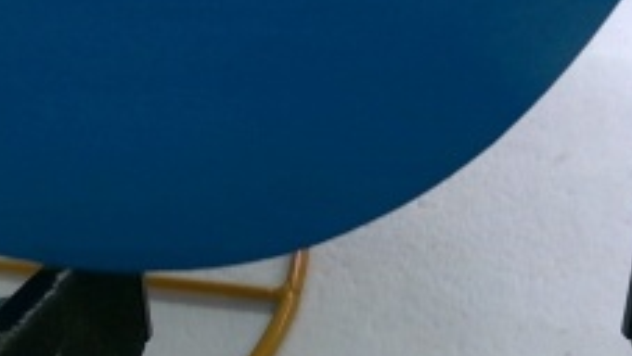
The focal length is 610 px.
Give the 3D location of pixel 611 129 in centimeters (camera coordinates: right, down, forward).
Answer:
(9.4, -1.5, 19.1)

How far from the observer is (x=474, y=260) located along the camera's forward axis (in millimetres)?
162

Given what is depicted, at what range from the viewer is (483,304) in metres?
0.151

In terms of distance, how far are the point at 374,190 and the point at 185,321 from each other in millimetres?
100

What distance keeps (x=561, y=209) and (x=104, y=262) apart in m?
0.136

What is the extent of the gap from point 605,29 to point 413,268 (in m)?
0.139

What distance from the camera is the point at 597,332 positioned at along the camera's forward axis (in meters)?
0.139

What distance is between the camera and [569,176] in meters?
0.179

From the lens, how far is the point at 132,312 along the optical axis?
0.094 metres

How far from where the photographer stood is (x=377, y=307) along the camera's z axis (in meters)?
0.157

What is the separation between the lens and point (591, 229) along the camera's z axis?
16.3 centimetres

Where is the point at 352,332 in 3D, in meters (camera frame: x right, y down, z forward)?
(0.009, 0.039, 0.152)

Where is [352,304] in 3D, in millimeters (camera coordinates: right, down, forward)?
(10, 34, 159)

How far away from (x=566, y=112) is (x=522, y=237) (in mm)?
59

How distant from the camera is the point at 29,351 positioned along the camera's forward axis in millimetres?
66

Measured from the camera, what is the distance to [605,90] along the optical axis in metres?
0.207
